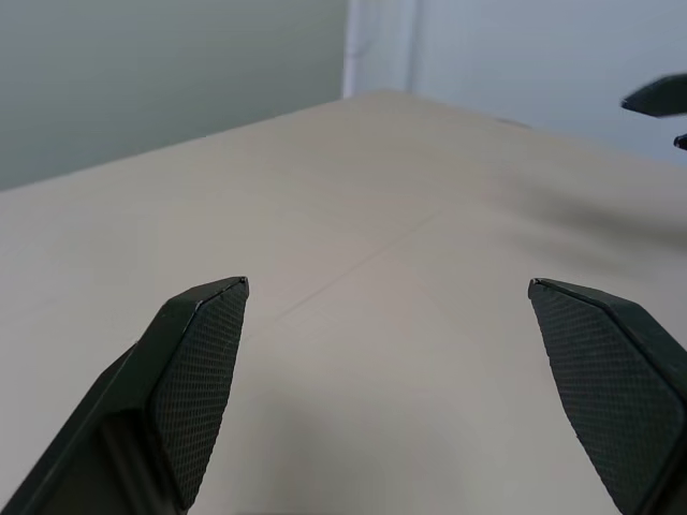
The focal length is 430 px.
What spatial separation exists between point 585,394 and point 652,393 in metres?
0.018

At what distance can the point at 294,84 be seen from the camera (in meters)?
0.985

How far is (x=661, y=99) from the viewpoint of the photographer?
1.022 ft

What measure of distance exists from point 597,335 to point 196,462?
74mm

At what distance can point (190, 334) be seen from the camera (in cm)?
7.0

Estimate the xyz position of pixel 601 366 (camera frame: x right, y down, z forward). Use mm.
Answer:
(46, 19, 74)

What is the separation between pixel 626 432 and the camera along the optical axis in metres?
0.068

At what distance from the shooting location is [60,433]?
0.057m

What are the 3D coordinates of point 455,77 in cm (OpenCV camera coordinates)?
(25.7, -42.3, 97.7)

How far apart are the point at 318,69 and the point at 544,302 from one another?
3.421 feet

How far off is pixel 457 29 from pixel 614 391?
1.035 meters

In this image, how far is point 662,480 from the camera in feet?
0.201

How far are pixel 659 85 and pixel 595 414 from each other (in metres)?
0.337

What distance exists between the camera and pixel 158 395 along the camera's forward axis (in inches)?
2.38

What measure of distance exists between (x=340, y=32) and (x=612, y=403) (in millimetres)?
1119

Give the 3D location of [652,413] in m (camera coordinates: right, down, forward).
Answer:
(0.046, 0.023, 0.062)

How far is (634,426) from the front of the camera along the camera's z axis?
66mm

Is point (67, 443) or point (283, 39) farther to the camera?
point (283, 39)

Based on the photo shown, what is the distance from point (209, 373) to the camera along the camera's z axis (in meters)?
0.078
